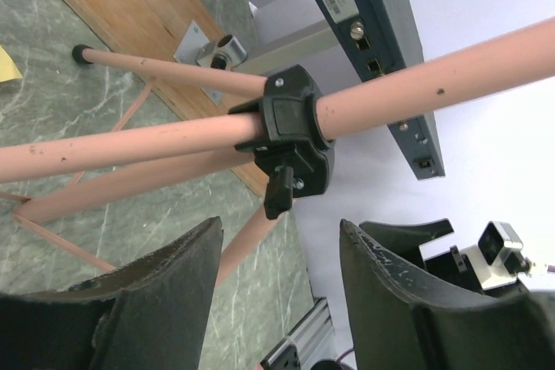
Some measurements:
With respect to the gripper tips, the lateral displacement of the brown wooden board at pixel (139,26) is 19.5 centimetres to the left.
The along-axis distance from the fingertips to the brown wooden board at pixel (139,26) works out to 34.3 centimetres.
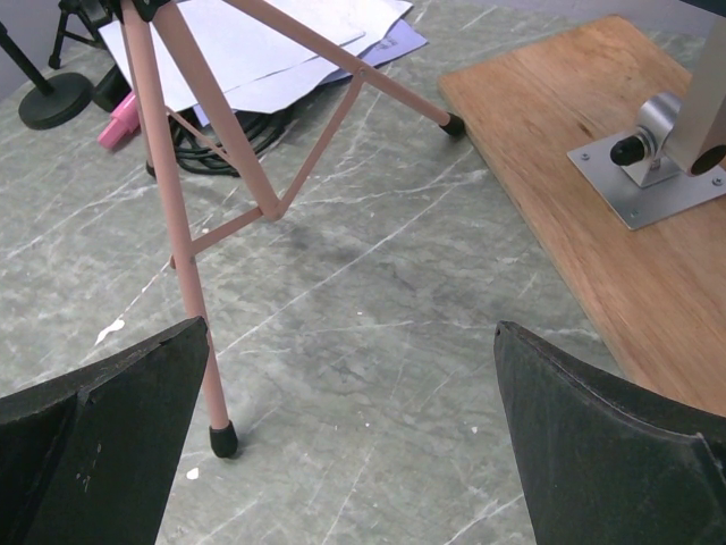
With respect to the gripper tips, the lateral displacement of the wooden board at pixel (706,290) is 25.7 centimetres to the right.
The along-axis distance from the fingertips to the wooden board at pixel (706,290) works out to 14.1 centimetres.
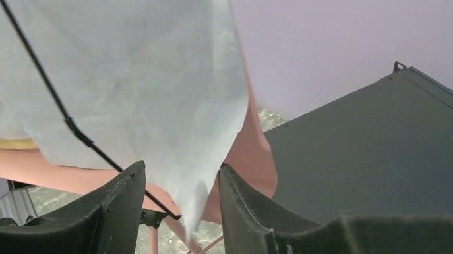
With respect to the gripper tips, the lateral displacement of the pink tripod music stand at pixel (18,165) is 17.5 centimetres to the left.
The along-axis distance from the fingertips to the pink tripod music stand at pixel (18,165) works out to 8.2 centimetres.
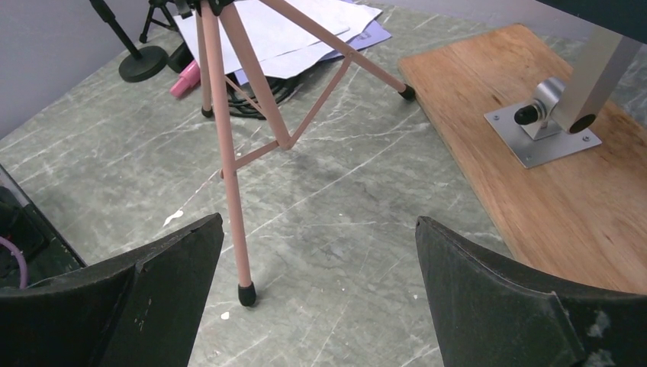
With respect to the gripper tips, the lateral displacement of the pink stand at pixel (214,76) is 9.8 centimetres to the left.
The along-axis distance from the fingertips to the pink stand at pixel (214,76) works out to 18.2 centimetres.
